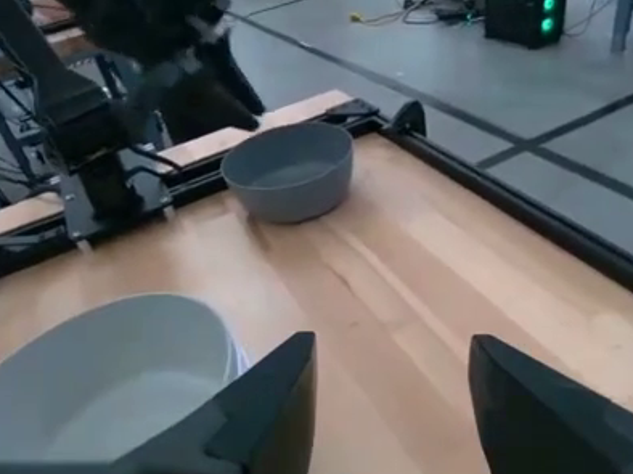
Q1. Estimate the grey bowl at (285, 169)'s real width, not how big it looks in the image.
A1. About 0.159 meters

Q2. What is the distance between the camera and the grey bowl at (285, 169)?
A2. About 0.684 meters

